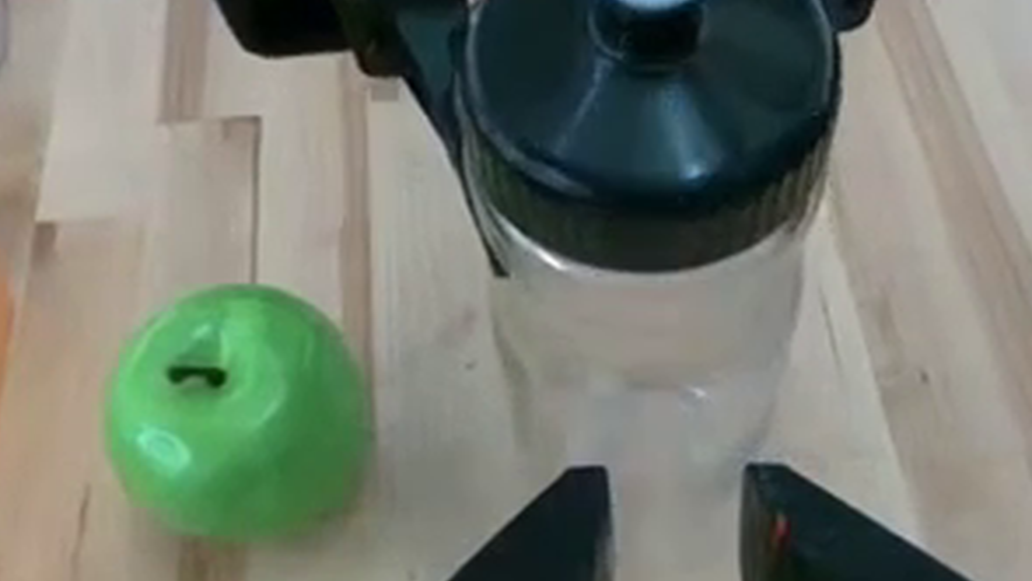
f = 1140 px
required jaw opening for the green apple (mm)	76
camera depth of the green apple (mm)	330
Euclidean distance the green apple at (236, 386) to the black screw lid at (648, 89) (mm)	190
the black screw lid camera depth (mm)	188
